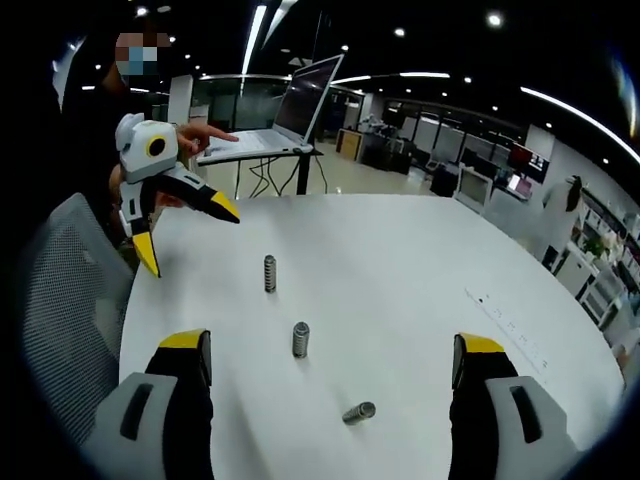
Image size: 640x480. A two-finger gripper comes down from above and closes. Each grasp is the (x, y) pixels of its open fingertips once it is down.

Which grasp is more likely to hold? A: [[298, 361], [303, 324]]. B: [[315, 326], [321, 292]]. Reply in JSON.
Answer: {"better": "A", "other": "misses"}

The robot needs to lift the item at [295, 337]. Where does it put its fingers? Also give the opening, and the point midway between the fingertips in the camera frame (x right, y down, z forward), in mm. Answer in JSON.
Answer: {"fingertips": [[279, 342], [321, 341]], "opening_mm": 45, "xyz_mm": [-29, 102, 203]}

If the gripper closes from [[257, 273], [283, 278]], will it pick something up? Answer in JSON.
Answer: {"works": true}

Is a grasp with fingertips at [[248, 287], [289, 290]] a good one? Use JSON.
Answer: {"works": false, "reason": "misses"}

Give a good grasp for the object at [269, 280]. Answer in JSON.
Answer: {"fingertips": [[251, 273], [290, 276]]}

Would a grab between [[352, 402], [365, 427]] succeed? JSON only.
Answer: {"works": true}

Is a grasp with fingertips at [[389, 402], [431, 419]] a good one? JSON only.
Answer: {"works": false, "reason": "misses"}

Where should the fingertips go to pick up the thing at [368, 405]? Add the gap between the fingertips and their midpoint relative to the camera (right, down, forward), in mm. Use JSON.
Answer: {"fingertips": [[348, 429], [366, 400]], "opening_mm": 34, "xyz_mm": [26, 151, 142]}

